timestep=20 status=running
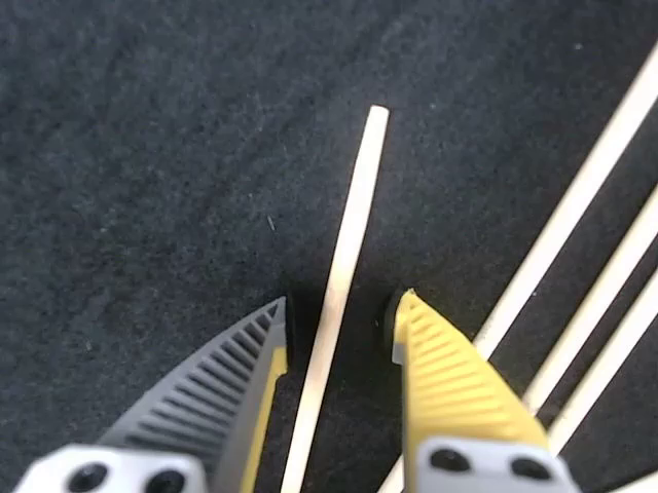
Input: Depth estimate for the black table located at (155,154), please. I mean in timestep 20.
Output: Roughly 10.6 cm.
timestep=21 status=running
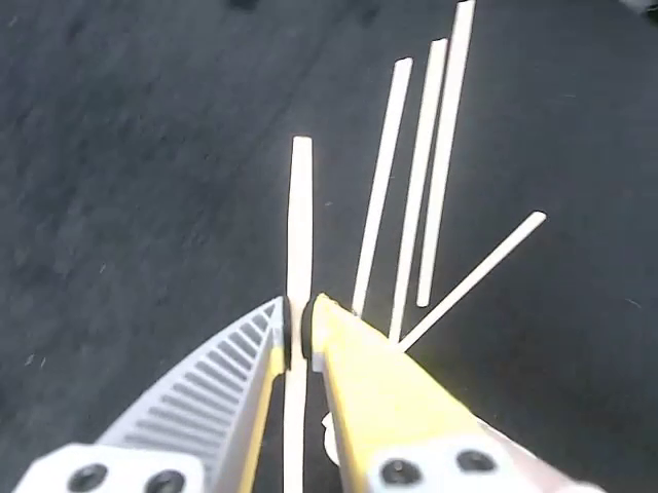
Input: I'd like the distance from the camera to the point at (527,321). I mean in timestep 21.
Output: Roughly 31.8 cm.
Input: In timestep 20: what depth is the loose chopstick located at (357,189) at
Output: Roughly 11.2 cm.
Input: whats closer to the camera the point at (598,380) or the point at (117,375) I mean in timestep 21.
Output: The point at (117,375).
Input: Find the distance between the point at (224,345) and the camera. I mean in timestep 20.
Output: Roughly 10.4 cm.
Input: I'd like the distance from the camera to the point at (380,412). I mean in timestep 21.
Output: Roughly 8.9 cm.
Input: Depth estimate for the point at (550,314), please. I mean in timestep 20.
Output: Roughly 13.0 cm.
